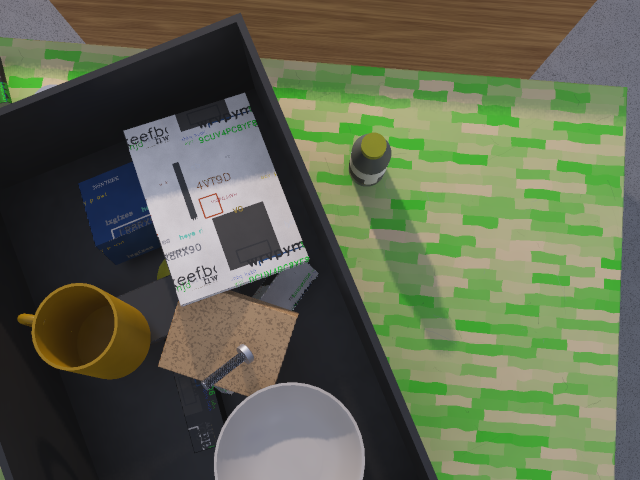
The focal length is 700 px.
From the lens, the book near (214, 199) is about 807 mm away.
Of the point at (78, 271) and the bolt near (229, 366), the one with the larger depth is the point at (78, 271).
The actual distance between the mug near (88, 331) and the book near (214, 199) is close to 209 mm.
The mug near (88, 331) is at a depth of 806 mm.
